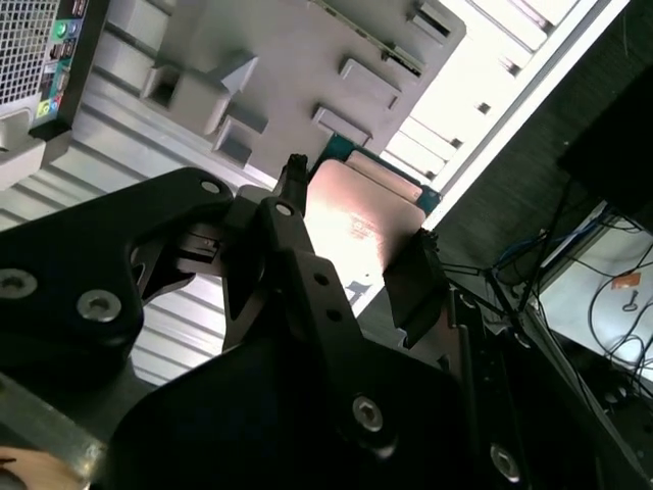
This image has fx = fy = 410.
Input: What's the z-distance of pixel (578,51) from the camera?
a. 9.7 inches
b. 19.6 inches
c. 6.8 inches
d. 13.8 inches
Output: d. 13.8 inches
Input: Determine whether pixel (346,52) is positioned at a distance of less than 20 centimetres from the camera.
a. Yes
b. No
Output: b. No
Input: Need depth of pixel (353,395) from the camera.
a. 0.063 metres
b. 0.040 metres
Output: a. 0.063 metres
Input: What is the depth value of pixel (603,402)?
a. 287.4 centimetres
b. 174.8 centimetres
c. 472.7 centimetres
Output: b. 174.8 centimetres
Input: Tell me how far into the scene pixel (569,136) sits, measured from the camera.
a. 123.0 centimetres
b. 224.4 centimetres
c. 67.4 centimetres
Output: a. 123.0 centimetres
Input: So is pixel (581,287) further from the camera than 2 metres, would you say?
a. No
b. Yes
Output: a. No
